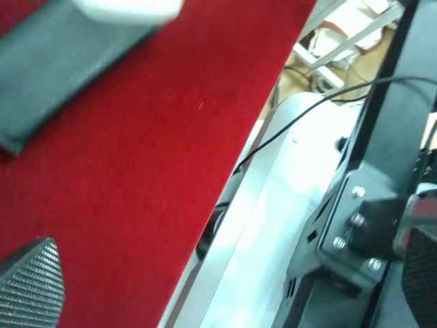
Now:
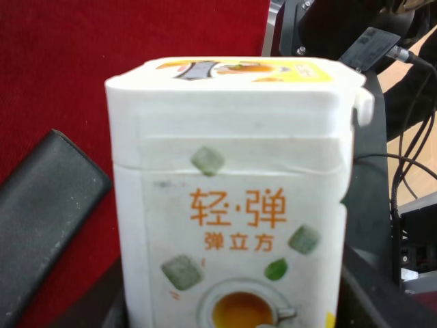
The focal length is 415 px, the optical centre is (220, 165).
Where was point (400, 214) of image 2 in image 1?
[431, 150]
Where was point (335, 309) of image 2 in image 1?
moved
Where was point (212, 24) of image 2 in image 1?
out of view
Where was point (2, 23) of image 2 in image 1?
out of view
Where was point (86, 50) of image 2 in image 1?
out of view
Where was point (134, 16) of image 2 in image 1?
out of view
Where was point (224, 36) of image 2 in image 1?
out of view
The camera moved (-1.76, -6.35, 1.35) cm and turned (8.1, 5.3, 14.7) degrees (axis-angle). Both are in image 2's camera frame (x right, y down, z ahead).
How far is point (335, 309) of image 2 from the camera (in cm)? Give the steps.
In image 1: it moved, so can't triangulate
Depth ≈ 7.8 cm
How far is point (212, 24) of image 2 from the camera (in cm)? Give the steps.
In image 1: out of view, so can't triangulate
Depth ≈ 49.6 cm
